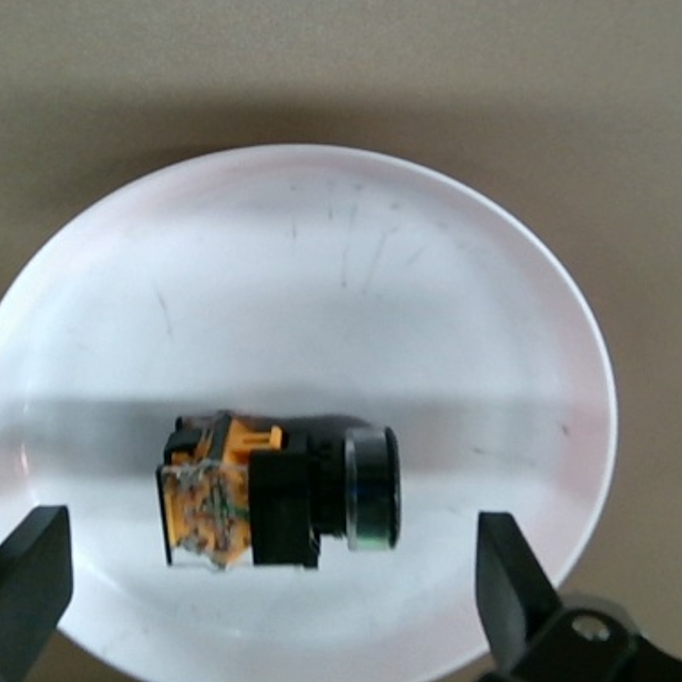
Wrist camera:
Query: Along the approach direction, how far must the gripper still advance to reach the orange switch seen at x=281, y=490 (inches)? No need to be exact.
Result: 1 in
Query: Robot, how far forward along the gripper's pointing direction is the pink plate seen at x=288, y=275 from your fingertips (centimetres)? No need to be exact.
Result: 4 cm
